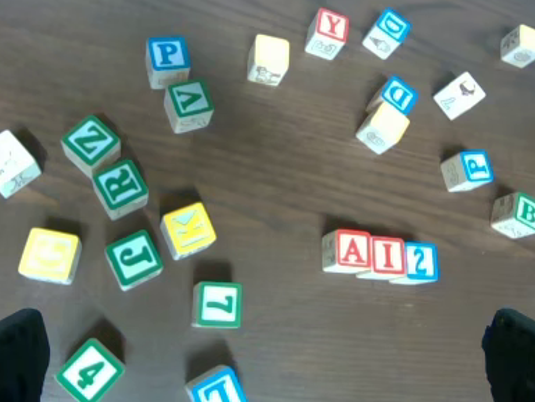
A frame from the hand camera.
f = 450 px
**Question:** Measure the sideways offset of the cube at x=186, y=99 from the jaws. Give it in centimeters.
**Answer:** left by 5.9 centimeters

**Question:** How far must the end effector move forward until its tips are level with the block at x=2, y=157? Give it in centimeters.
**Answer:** 20.3 centimeters

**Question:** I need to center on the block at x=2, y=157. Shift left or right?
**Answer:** left

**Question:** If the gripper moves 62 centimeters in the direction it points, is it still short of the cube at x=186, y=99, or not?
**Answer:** nope

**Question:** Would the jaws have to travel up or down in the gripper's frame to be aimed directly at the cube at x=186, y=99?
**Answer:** down

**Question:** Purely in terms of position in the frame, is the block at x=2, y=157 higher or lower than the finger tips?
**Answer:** higher

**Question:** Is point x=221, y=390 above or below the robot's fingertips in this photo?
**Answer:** below

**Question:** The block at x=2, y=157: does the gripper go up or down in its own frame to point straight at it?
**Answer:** down

